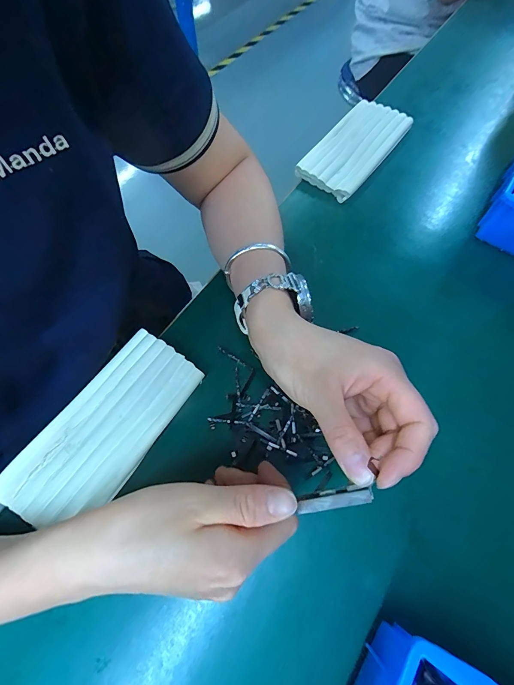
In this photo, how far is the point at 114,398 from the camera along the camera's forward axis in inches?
11.09

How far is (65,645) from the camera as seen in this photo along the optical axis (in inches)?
8.63

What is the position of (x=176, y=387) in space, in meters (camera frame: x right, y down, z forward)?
(-0.071, 0.040, 0.288)

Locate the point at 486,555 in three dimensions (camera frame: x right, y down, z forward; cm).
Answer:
(17.8, 16.5, 25.4)

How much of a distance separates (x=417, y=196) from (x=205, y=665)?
503mm

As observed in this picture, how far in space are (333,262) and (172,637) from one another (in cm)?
39.5

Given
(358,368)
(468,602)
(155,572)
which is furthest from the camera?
(468,602)

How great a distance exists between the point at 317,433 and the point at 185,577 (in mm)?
150

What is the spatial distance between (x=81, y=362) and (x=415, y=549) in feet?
1.038

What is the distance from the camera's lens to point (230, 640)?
225 mm

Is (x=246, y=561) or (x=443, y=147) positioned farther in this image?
(x=443, y=147)

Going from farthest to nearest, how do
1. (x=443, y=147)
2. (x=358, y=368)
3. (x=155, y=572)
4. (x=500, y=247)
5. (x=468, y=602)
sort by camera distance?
(x=443, y=147) > (x=500, y=247) > (x=468, y=602) > (x=358, y=368) > (x=155, y=572)

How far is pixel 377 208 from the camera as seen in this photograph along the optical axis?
0.401 metres

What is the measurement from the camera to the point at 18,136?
0.528 feet

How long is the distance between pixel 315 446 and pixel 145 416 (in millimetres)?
147

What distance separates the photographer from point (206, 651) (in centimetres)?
22.1

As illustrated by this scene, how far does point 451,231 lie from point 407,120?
0.620ft

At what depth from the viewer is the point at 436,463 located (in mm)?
287

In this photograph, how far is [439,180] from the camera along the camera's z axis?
42.1cm

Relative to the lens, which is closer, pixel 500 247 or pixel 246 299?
pixel 246 299

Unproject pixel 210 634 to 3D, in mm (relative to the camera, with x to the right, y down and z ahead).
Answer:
(-32, 201, 225)

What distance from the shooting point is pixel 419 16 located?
0.829 metres

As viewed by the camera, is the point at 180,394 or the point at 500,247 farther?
the point at 500,247
